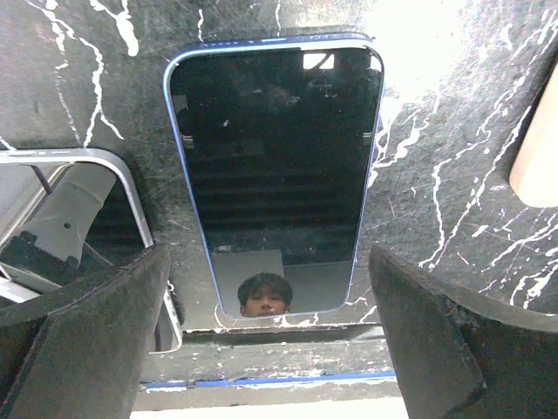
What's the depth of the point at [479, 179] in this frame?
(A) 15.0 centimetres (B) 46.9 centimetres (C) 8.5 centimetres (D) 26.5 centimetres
A
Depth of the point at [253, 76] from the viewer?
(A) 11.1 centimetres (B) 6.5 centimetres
A
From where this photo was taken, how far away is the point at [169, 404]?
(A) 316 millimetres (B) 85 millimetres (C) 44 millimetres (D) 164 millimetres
A
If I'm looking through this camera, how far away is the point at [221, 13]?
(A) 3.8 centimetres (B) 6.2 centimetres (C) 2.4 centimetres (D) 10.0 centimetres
D
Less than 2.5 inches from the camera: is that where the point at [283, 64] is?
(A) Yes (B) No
B
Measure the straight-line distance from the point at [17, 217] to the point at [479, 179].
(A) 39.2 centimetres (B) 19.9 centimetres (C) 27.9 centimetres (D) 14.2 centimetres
B
